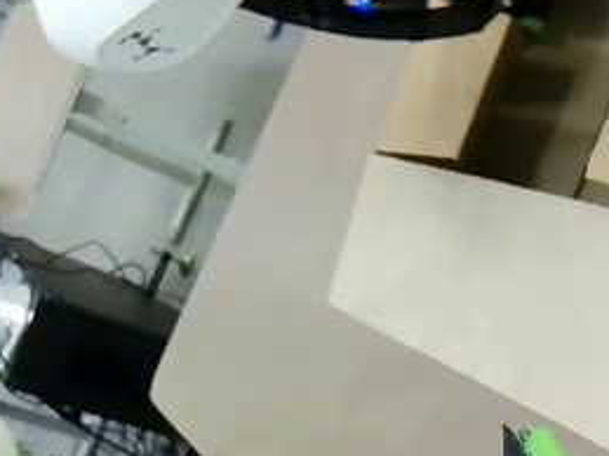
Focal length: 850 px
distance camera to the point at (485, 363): 50.2 cm.
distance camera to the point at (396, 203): 61.4 cm.
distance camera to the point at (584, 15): 66.8 cm.
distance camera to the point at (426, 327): 55.1 cm.
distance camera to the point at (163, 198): 338.0 cm.
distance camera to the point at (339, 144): 88.9 cm.
